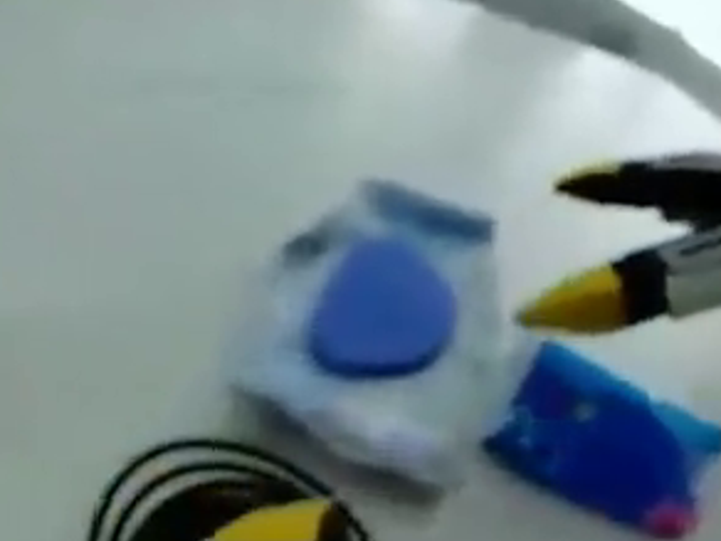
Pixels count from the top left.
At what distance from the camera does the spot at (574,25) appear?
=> 1567 millimeters.
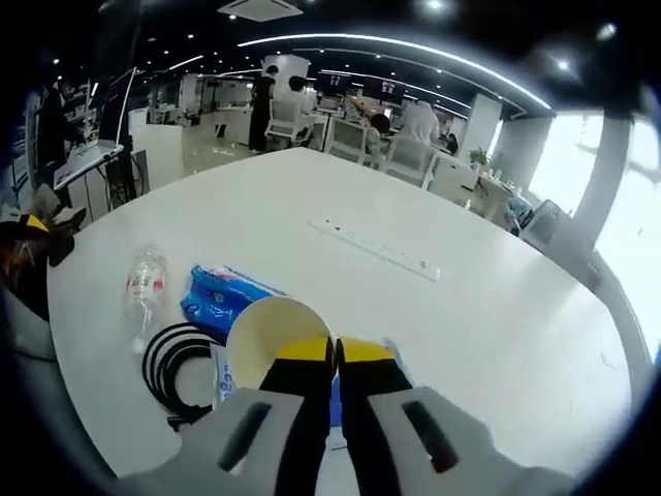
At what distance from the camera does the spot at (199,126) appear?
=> 4281 millimeters.
